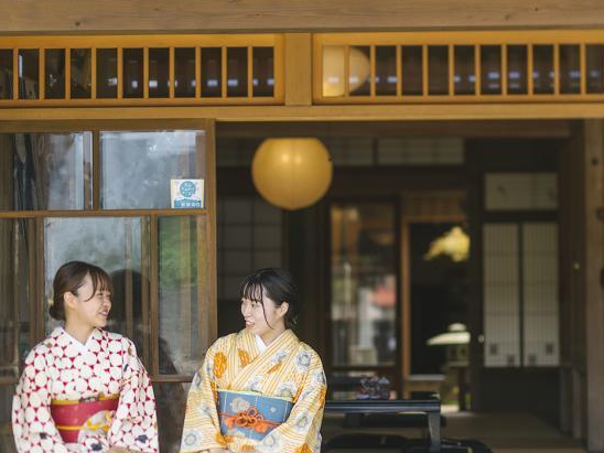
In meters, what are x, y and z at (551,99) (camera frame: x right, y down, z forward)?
(1.18, -0.60, 5.37)

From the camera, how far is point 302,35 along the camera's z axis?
18.0 feet

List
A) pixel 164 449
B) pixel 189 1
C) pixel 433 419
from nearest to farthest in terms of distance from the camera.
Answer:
1. pixel 189 1
2. pixel 164 449
3. pixel 433 419

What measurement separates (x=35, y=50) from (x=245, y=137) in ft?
14.5

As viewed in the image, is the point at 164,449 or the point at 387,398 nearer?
the point at 164,449

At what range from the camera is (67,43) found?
18.3 ft

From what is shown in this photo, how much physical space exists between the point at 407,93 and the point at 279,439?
1805mm

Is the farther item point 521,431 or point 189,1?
point 521,431

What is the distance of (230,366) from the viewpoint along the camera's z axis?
4.93m

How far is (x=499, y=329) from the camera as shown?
1041cm

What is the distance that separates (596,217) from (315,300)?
3.38 meters

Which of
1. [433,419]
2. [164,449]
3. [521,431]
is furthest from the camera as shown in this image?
[521,431]

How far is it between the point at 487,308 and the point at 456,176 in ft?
4.39

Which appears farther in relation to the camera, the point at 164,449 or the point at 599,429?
the point at 599,429

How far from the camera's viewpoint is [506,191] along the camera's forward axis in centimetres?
1052

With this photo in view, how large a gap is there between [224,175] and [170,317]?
550 centimetres

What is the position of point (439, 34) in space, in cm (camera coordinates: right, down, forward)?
(66, -92, 546)

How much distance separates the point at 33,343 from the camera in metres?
5.49

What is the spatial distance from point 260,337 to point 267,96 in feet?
4.11

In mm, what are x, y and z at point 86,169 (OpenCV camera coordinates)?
(-1023, -270, 5530)

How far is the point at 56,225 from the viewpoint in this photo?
5510 mm

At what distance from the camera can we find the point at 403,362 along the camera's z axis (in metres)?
11.6

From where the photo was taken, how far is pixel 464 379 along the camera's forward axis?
36.7 ft
